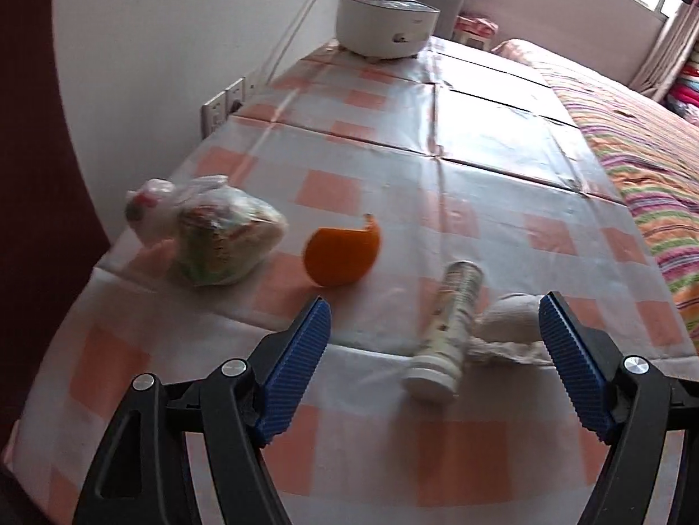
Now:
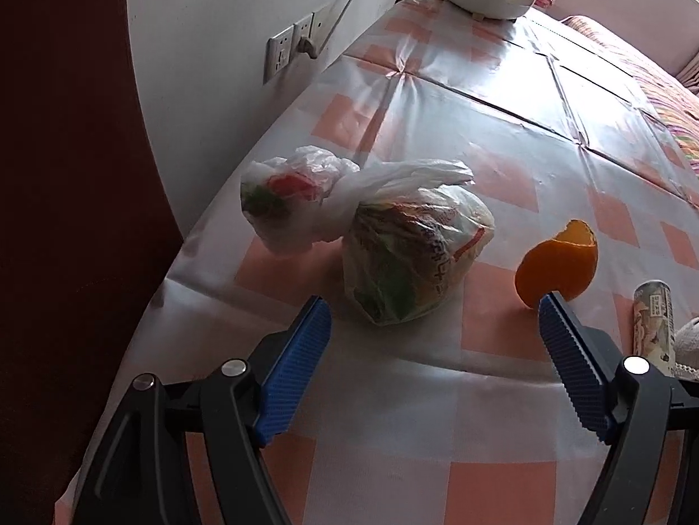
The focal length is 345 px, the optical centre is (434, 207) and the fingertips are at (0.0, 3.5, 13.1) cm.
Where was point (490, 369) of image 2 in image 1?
[269, 325]
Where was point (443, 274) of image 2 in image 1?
[220, 248]
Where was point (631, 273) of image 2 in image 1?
[455, 260]
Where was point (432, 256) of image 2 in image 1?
[211, 237]
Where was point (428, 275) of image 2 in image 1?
[211, 249]
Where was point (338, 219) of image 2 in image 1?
[168, 219]
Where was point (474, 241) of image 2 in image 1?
[247, 229]
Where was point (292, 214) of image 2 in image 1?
[143, 217]
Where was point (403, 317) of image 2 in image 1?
[203, 280]
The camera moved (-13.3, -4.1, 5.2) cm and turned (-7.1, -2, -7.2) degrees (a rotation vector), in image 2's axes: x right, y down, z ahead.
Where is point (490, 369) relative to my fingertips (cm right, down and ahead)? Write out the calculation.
In image 1: (269, 325)
Lens distortion: too large to triangulate
Depth ≈ 15.5 cm
Right of the camera ≈ 2.7 cm
Down from the camera ≈ 8.0 cm
Offset = (right, down, depth) - fingertips = (2.7, 8.0, 15.5) - (0.0, 3.5, 13.1) = (2.7, 4.5, 2.4) cm
Between the fingers? no
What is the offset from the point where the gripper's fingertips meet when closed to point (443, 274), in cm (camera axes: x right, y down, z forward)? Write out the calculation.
In image 1: (220, 248)
Lens distortion: too large to triangulate
Depth ≈ 14.0 cm
Right of the camera = (x - centre x) · depth / focal length = (443 - 434) · 14.0 / 345 = 0.4 cm
Down from the camera = (y - centre y) · depth / focal length = (274 - 207) · 14.0 / 345 = 2.7 cm
Offset = (right, down, depth) - fingertips = (0.4, 2.7, 14.0) - (0.0, 3.5, 13.1) = (0.4, -0.8, 0.9) cm
Between the fingers? maybe
